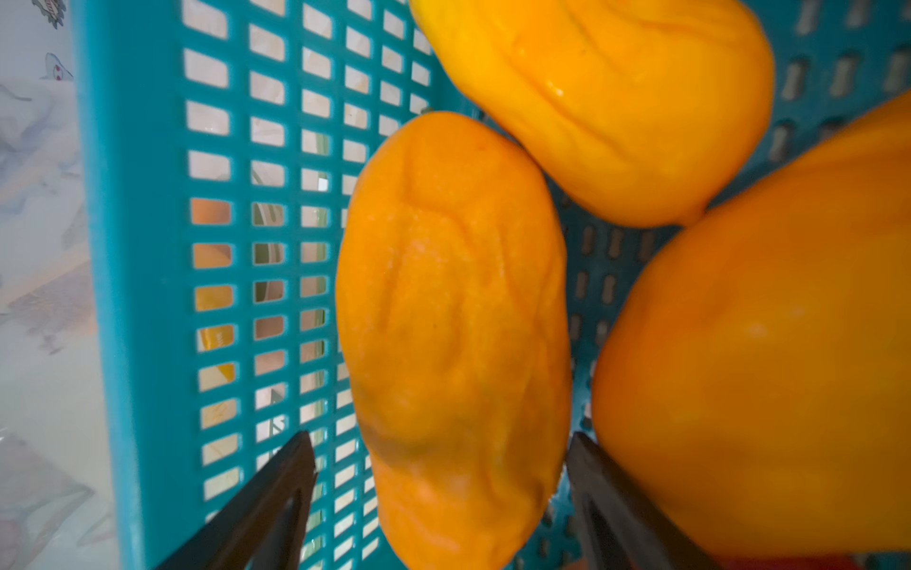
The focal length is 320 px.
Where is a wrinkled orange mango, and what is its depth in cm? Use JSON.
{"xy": [454, 306], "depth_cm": 7.3}
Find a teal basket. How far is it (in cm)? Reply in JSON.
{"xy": [114, 247], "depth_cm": 6.6}
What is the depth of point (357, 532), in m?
0.143
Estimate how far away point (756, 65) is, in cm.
5.8
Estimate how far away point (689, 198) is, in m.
0.068
